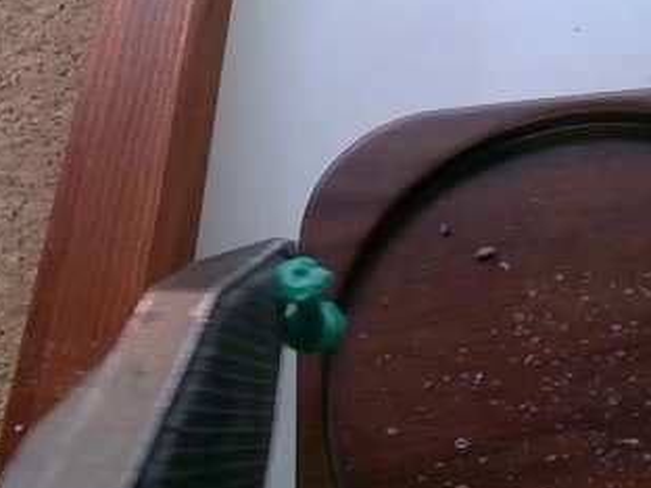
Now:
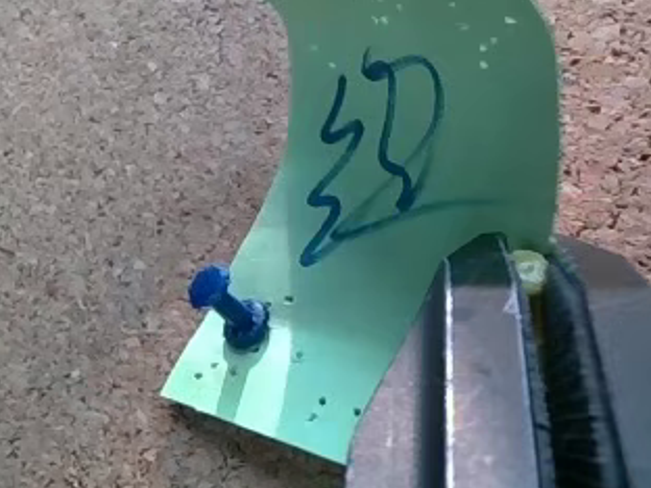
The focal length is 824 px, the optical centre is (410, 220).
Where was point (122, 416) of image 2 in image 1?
out of view
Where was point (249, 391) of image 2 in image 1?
out of view
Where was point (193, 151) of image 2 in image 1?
out of view
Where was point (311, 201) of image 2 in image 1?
out of view
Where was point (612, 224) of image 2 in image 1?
out of view
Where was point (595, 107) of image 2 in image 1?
out of view
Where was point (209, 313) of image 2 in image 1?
out of view
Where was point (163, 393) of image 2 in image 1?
out of view
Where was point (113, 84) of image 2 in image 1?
out of view
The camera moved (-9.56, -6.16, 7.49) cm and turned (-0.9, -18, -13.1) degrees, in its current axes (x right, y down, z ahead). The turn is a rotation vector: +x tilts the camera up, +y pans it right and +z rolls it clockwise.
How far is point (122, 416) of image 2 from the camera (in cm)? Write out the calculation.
In image 1: out of view, so can't triangulate
Estimated depth ≈ 12.0 cm
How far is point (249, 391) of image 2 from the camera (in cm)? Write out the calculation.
In image 1: out of view, so can't triangulate
Estimated depth ≈ 11.4 cm
